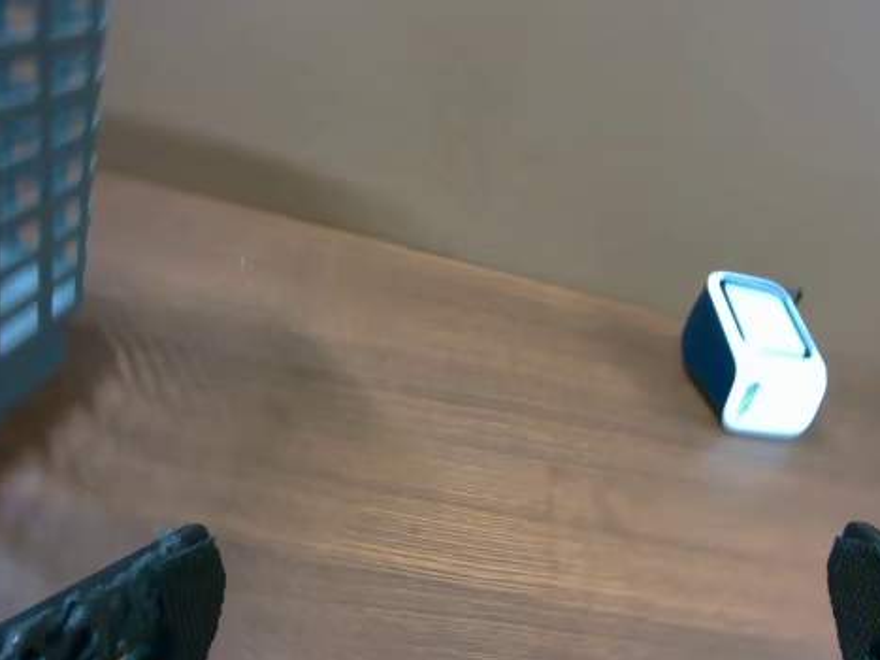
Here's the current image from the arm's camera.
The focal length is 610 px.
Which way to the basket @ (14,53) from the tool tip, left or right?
left
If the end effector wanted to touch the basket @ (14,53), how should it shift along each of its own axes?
19.1 cm left, 6.9 cm up and 17.8 cm forward
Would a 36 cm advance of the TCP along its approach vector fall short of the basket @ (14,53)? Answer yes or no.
no
